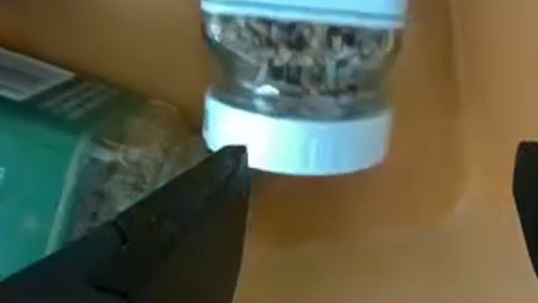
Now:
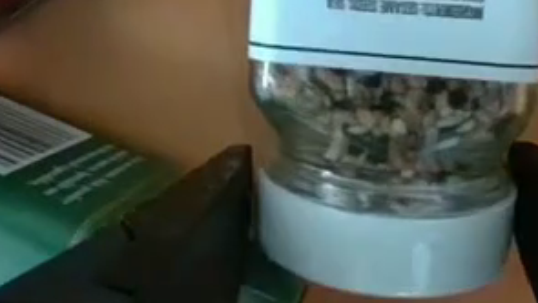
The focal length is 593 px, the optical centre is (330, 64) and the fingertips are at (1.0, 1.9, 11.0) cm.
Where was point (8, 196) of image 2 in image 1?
[24, 116]
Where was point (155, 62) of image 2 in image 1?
[125, 16]
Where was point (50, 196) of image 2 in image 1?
[57, 115]
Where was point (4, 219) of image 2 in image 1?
[24, 133]
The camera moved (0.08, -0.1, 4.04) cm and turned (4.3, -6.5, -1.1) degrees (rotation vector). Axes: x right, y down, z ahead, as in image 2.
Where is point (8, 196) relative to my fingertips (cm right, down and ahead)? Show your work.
In image 1: (24, 116)
Lens distortion: small
Corrected for the turn = (24, 116) rotated by (-4.3, 6.5, 1.1) degrees = (101, 152)
Shift in x = 101 - 8 = 93 px
Pixels from centre = 101 - 330 = -229 px
Depth = (focal length × move right - pixels from centre × move ahead) / shift = (593 × 0.08 - (-229) × 4.04) / 93 = (47.44 - (-925.16)) / 93 = 972.6 / 93 = 10.5 cm
Right of the camera = (x - centre x) × depth / focal length = (8 - 330) × 10.5 / 593 = -5.7 cm
Down from the camera = (y - centre y) × depth / focal length = (196 - 64) × 10.5 / 593 = 2.3 cm
Offset = (right, down, depth) - fingertips = (-5.7, 2.3, 10.5) - (1.0, 1.9, 11.0) = (-6.7, 0.4, -0.5) cm
If I closed now, would that point be between the fingertips? no
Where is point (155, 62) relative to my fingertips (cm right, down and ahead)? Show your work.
In image 1: (125, 16)
Lens distortion: small
Corrected for the turn = (125, 16) rotated by (-4.3, 6.5, 1.1) degrees = (199, 58)
Shift in x = 199 - 155 = 44 px
Pixels from centre = 199 - 330 = -131 px
Depth = (focal length × move right - pixels from centre × move ahead) / shift = (593 × 0.08 - (-131) × 4.04) / 44 = (47.44 - (-529.24)) / 44 = 576.68 / 44 = 13.1 cm
Right of the camera = (x - centre x) × depth / focal length = (155 - 330) × 13.1 / 593 = -3.9 cm
Down from the camera = (y - centre y) × depth / focal length = (62 - 64) × 13.1 / 593 = 0.0 cm
Offset = (right, down, depth) - fingertips = (-3.9, 0.0, 13.1) - (1.0, 1.9, 11.0) = (-4.9, -1.9, 2.1) cm
If I closed now, would that point be between the fingertips? no
